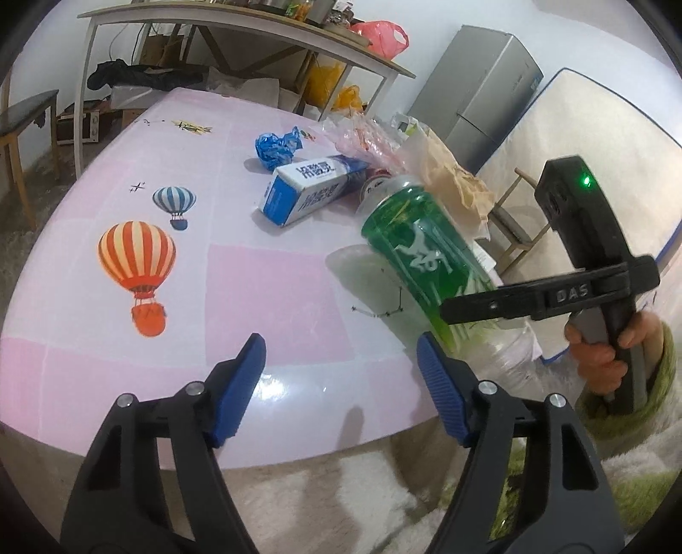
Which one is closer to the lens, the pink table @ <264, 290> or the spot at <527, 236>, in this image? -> The pink table @ <264, 290>.
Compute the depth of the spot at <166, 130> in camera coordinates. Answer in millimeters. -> 263 mm.
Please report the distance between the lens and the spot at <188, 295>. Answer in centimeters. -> 14.4 cm.
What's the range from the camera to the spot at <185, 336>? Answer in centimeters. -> 12.7 cm.
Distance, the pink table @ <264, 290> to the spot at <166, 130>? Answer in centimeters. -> 29.6 cm.
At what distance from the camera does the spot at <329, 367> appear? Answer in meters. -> 0.160 m.
